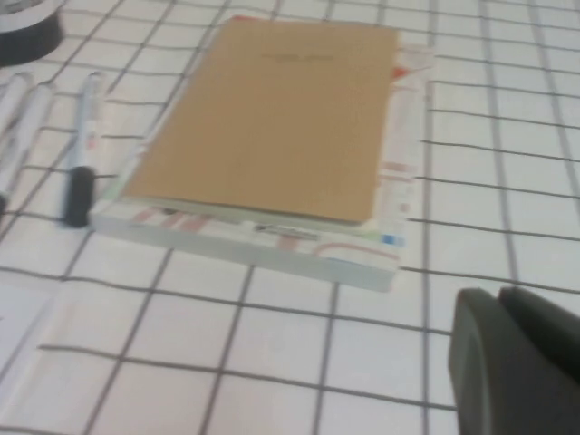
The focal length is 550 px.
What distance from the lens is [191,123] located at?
35.0cm

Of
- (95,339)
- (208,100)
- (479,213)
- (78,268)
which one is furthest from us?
(208,100)

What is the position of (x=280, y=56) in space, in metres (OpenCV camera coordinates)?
(-0.002, -0.123, 0.404)

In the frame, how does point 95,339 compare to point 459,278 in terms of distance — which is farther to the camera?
point 459,278

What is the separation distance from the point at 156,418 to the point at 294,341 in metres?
0.072

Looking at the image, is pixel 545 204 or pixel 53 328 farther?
pixel 545 204

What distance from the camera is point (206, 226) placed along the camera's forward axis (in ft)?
0.974

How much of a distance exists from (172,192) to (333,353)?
125mm

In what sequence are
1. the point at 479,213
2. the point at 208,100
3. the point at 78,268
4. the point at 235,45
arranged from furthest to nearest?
the point at 235,45
the point at 208,100
the point at 479,213
the point at 78,268

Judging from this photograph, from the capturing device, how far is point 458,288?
294 millimetres

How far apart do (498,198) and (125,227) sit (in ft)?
0.745

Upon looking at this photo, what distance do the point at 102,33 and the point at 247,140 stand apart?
8.63 inches

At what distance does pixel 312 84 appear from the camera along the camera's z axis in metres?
0.380

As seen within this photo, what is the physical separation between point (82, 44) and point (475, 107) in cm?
31.9

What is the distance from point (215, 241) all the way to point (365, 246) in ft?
0.265

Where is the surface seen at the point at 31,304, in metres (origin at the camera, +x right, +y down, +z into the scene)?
(-0.127, 0.041, 0.278)

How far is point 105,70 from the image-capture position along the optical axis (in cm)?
43.2

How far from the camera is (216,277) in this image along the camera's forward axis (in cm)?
29.4

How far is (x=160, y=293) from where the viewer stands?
28.6 centimetres

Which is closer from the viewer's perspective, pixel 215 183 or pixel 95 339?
pixel 95 339

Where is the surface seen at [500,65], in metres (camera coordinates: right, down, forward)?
(0.180, -0.131, 0.457)

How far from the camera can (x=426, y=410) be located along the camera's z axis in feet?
0.804

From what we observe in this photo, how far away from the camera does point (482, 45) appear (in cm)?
47.9
